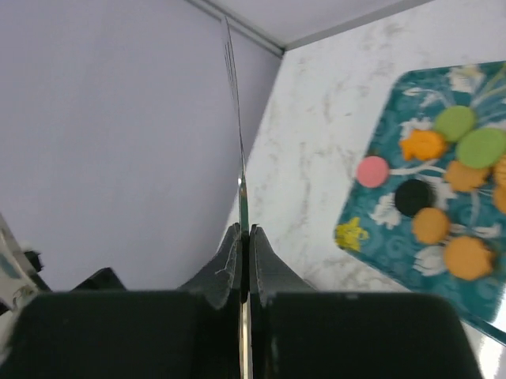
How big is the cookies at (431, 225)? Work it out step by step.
Real span ≈ 4.0 cm
Edges: (431, 208), (431, 244)
Apparent span = 244 − 208 = 36 px
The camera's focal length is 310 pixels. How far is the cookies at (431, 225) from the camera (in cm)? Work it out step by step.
Distance from the camera = focal length × real span / apparent span = 310 × 4.0 / 36 = 34.4 cm
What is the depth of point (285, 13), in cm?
65.3
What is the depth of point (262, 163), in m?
0.71
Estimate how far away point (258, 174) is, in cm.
71.9
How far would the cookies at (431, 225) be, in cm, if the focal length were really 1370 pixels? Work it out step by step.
Distance from the camera = focal length × real span / apparent span = 1370 × 4.0 / 36 = 152.2 cm
